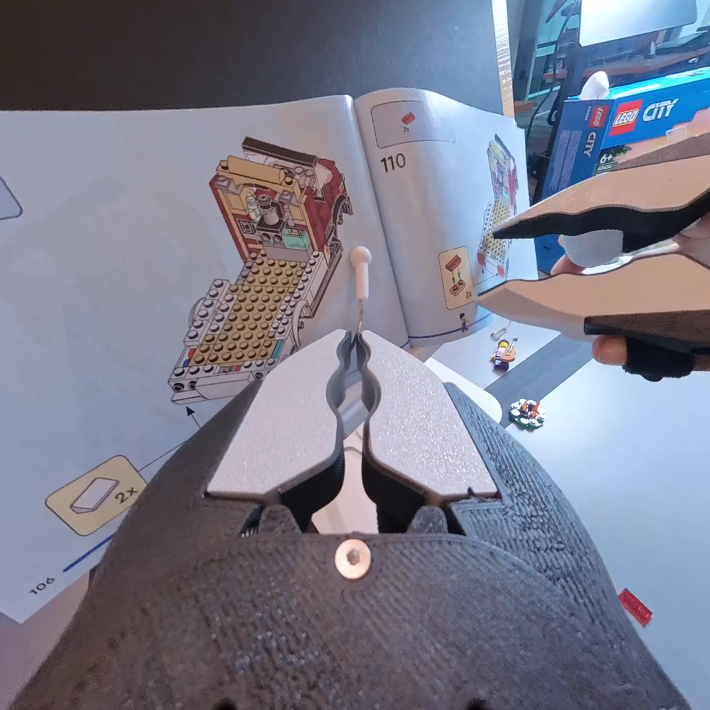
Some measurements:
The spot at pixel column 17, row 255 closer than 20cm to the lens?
yes
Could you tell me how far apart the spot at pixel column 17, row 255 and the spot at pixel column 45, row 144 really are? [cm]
~3.3cm
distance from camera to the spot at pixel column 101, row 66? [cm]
~9.1cm
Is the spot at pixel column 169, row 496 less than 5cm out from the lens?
no
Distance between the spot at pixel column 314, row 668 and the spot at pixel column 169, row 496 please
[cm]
~4.3cm
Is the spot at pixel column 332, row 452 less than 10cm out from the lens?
yes
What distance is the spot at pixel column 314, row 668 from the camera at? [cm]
~3.9cm
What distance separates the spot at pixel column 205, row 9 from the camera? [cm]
~10.6cm
